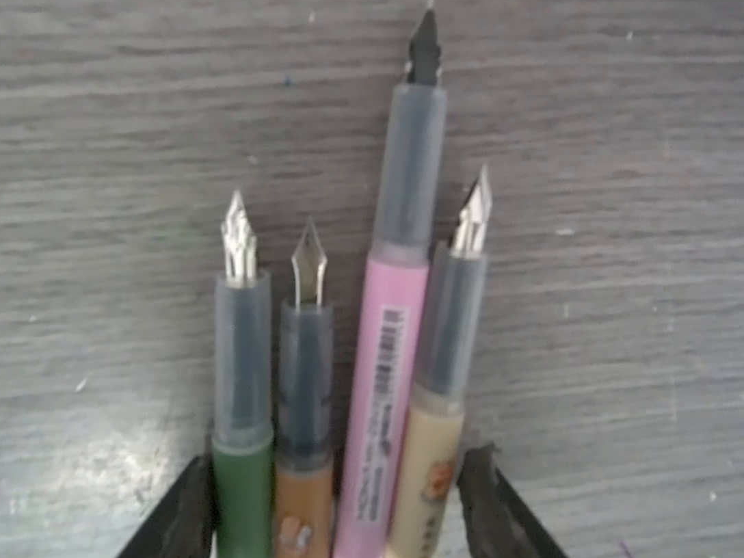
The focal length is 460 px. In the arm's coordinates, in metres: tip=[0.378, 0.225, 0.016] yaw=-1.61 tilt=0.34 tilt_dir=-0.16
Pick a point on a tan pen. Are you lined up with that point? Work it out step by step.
Tan pen: at (434, 424)
Spot straight below the gripper: (342, 477)
Error right in the image: about 0.016 m
Error up in the image: about 0.015 m
Image right, in the arm's axes = (cos(yaw), sin(yaw)) = (cos(-1.61), sin(-1.61)) = (-0.039, -0.999)
Image up, in the arm's axes = (-sin(yaw), cos(yaw)) = (0.999, -0.039)
Move = error right * image right + error up * image up = 0.016 * (-0.039, -0.999) + 0.015 * (0.999, -0.039) = (0.014, -0.017) m
New position = tip + move = (0.378, 0.225) + (0.014, -0.017) = (0.392, 0.208) m
Length of the move = sqrt(0.014^2 + (-0.017)^2) = 0.022 m
Lined up (within 0.02 m)? 0.022 >= 0.02, so no
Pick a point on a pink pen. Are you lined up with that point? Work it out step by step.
Pink pen: at (416, 128)
Spot straight below the gripper: (342, 477)
Error right in the image: about 0.012 m
Error up in the image: about 0.066 m
Image right, in the arm's axes = (cos(yaw), sin(yaw)) = (cos(-1.61), sin(-1.61)) = (-0.039, -0.999)
Image up, in the arm's axes = (-sin(yaw), cos(yaw)) = (0.999, -0.039)
Move = error right * image right + error up * image up = 0.012 * (-0.039, -0.999) + 0.066 * (0.999, -0.039) = (0.065, -0.015) m
New position = tip + move = (0.378, 0.225) + (0.065, -0.015) = (0.443, 0.210) m
Length of the move = sqrt(0.065^2 + (-0.015)^2) = 0.067 m
Lined up (within 0.02 m)? 0.067 >= 0.02, so no
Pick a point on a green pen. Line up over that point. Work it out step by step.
Green pen: at (243, 297)
Spot straight below the gripper: (342, 477)
Error right in the image: about -0.018 m
Error up in the image: about 0.038 m
Image right, in the arm's axes = (cos(yaw), sin(yaw)) = (cos(-1.61), sin(-1.61)) = (-0.039, -0.999)
Image up, in the arm's axes = (-sin(yaw), cos(yaw)) = (0.999, -0.039)
Move = error right * image right + error up * image up = -0.018 * (-0.039, -0.999) + 0.038 * (0.999, -0.039) = (0.039, 0.016) m
New position = tip + move = (0.378, 0.225) + (0.039, 0.016) = (0.417, 0.241) m
Length of the move = sqrt(0.039^2 + 0.016^2) = 0.042 m
Lined up to begin with (within 0.02 m)? 0.042 >= 0.02, so no
